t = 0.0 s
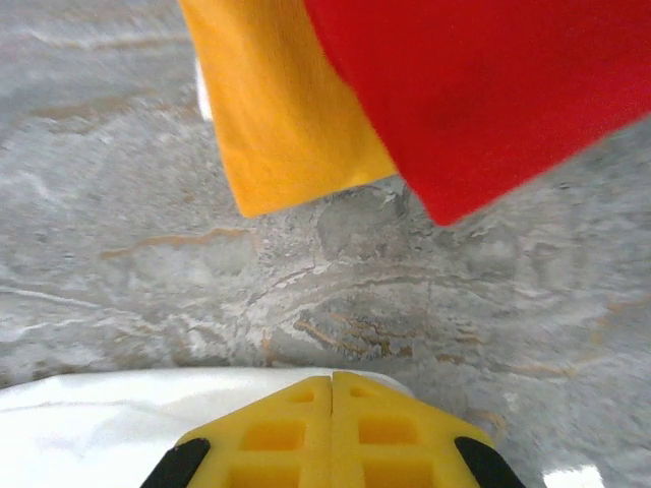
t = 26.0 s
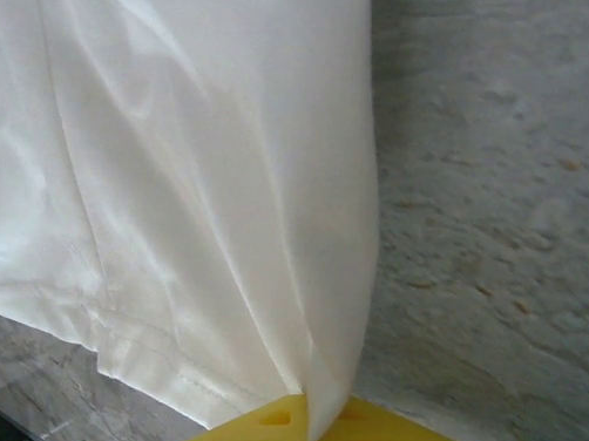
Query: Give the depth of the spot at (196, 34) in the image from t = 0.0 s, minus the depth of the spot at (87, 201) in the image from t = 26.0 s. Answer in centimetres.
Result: -4.5 centimeters
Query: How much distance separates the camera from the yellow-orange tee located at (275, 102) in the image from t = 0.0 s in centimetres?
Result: About 8.3 centimeters
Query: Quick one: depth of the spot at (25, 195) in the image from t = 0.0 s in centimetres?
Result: About 16.5 centimeters
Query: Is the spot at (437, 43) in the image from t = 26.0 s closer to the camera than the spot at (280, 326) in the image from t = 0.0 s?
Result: Yes
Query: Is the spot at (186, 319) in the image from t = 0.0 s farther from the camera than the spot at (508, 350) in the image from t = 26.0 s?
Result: Yes
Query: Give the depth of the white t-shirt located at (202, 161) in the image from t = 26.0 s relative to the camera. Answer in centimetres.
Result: About 10.5 centimeters
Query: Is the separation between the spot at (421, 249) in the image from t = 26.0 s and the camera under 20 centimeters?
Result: Yes
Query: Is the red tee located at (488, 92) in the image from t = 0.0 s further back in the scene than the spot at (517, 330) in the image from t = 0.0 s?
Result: No
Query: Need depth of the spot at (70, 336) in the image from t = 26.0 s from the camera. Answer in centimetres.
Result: About 17.9 centimeters
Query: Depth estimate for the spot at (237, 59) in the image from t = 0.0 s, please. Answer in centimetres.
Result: About 8.3 centimeters
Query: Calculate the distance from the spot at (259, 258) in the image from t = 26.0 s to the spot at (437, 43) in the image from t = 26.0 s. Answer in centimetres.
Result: About 5.4 centimeters
